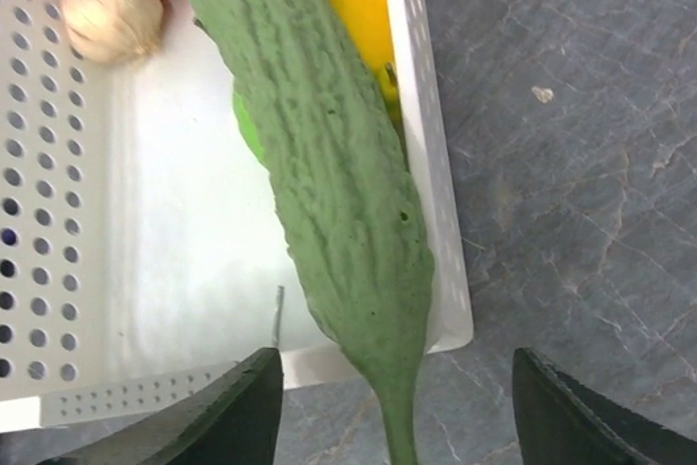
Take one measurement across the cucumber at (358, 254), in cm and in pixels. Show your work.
True size ≈ 3.5 cm
Opposite edges: (299, 278), (426, 227)
Apparent size = √((426 − 299)² + (278 − 227)²) = 137 px
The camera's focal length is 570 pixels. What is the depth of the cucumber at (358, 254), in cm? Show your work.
Depth = focal length × true size ÷ apparent size = 570 × 3.5 ÷ 137 = 14.6 cm
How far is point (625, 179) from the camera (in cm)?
22.4
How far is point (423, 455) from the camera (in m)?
0.229
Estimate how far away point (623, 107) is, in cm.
23.0
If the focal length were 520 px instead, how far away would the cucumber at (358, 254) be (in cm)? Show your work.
Depth = focal length × true size ÷ apparent size = 520 × 3.5 ÷ 137 = 13.3 cm
